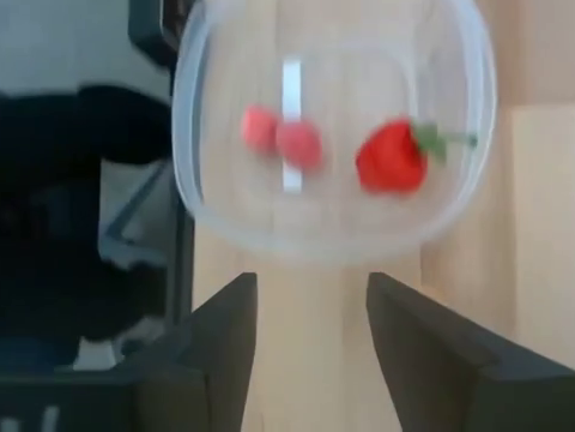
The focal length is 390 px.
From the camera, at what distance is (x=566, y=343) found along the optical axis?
21.3cm

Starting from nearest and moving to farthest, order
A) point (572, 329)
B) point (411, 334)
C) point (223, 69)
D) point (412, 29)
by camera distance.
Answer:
point (411, 334) → point (572, 329) → point (412, 29) → point (223, 69)

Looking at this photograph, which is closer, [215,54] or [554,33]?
[554,33]

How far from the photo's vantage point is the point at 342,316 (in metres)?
0.246

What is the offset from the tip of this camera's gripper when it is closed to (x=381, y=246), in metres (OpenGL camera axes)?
(0.050, 0.000, -0.134)

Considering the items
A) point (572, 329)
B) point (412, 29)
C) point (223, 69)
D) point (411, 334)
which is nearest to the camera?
point (411, 334)

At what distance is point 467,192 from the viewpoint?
0.767ft

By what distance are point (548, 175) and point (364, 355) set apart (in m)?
0.151

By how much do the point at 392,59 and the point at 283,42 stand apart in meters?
0.077

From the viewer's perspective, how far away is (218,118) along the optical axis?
281 millimetres

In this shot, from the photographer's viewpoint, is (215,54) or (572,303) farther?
(215,54)

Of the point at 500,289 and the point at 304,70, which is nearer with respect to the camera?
the point at 500,289

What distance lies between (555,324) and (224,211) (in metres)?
0.211

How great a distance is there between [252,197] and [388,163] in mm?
100

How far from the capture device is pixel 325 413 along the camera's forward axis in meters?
0.244

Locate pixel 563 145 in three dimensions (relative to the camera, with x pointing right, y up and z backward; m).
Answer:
(0.158, 0.040, -0.223)

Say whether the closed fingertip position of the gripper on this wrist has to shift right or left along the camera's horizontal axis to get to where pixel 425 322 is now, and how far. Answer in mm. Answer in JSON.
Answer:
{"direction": "right", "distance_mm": 18}

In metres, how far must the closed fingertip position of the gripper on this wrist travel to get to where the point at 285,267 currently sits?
0.149

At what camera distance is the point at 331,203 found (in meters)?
0.253

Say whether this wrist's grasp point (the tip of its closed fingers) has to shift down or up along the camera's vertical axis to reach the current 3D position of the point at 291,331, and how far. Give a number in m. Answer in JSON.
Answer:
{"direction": "down", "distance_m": 0.057}

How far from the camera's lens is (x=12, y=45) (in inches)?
45.10

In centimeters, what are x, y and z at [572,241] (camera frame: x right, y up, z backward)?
(15.9, -1.4, -21.7)

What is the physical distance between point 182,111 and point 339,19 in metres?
0.123

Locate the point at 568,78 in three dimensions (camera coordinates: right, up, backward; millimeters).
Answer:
(163, 79, -225)

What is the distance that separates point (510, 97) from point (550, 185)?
0.185ft

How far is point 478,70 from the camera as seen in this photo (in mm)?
239

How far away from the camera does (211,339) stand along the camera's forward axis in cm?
6.6
